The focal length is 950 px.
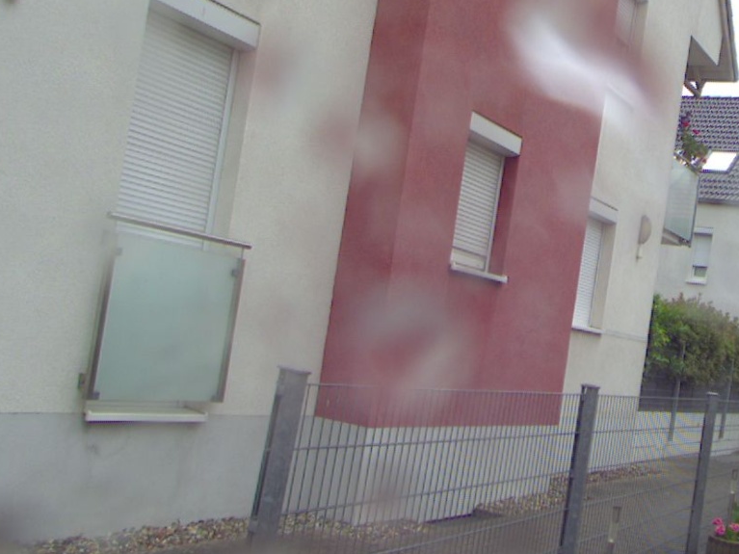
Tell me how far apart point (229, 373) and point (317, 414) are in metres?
1.02

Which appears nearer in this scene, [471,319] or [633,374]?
[471,319]

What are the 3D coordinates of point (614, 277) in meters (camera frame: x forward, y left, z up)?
(11.83, -3.11, 0.00)

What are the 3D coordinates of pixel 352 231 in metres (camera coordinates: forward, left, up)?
(7.50, 0.11, 0.33)

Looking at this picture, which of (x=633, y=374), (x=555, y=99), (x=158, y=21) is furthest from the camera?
(x=633, y=374)

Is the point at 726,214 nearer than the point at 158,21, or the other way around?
the point at 158,21

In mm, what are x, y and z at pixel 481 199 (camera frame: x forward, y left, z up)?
(8438, -1000, 660)

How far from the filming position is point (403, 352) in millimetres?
7436

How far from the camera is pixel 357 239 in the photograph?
748 cm

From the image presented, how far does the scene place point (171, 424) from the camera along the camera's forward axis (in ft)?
20.8

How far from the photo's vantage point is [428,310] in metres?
7.68

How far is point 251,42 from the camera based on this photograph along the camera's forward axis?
6.66m

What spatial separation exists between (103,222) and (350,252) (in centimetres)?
209

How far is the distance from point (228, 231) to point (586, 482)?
6190 mm

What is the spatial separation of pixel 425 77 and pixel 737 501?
4.53m

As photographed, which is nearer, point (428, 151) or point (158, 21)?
point (158, 21)

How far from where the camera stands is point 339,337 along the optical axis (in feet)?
24.5

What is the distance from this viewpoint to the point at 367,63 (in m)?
7.57

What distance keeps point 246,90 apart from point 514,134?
2688mm

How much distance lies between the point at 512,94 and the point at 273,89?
2.49 meters

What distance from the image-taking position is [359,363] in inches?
288

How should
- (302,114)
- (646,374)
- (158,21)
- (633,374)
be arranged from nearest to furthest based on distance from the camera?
(158,21) → (302,114) → (633,374) → (646,374)

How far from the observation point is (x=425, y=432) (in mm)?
7787
